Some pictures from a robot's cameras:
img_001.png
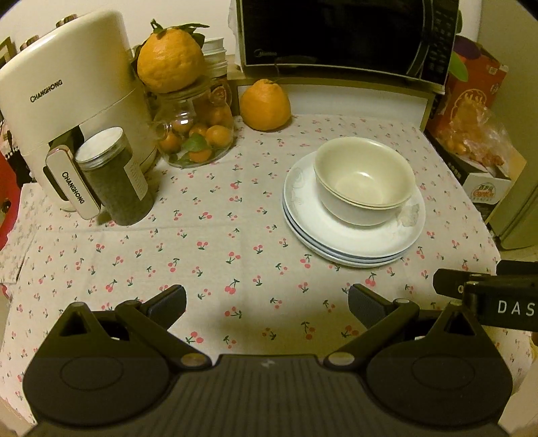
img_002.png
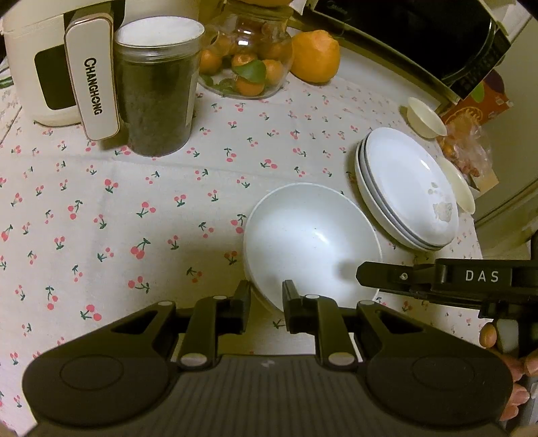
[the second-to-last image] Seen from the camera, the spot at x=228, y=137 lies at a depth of thirty-eight centimetres.
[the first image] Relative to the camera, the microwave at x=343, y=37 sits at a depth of thirty-three centimetres.
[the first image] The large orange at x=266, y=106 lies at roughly thirty-nine centimetres from the camera.
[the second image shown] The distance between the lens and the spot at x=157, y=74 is fourteen centimetres.
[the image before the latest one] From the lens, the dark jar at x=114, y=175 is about twenty-five centimetres away.
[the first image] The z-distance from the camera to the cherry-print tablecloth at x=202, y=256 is twenty-eight centimetres.
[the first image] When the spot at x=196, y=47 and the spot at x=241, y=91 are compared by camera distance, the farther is the spot at x=241, y=91.
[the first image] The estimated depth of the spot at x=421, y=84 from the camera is forty-five centimetres.
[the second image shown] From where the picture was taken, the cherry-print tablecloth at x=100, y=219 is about eighteen centimetres away.
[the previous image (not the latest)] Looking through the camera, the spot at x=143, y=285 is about twenty-five centimetres away.
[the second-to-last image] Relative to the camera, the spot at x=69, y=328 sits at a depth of six centimetres.
